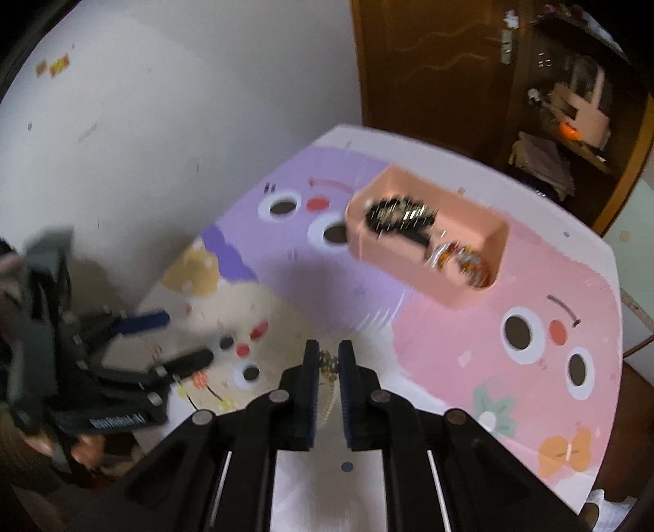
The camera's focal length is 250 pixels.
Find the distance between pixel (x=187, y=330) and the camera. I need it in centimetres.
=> 26
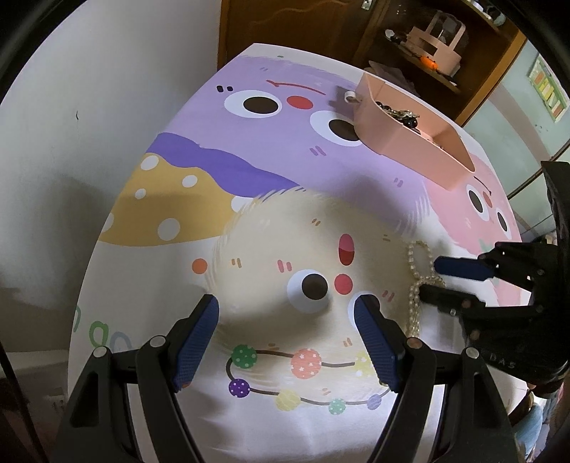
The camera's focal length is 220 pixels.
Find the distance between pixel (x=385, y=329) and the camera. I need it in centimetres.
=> 8
